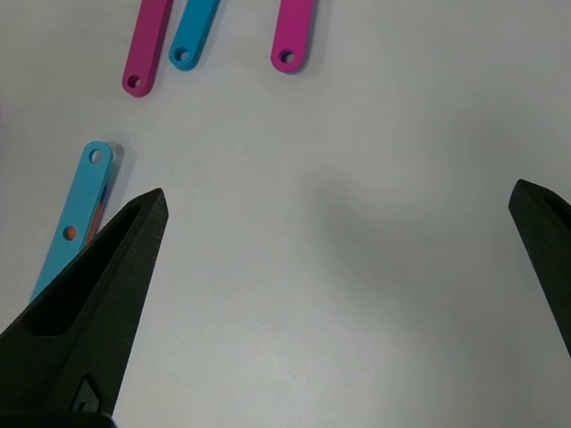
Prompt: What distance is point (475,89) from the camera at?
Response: approx. 255 millimetres

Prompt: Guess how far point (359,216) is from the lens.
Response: approx. 257 millimetres

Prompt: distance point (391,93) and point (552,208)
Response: approx. 178 millimetres

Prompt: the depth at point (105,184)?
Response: approx. 285 millimetres

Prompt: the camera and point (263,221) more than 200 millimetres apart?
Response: yes

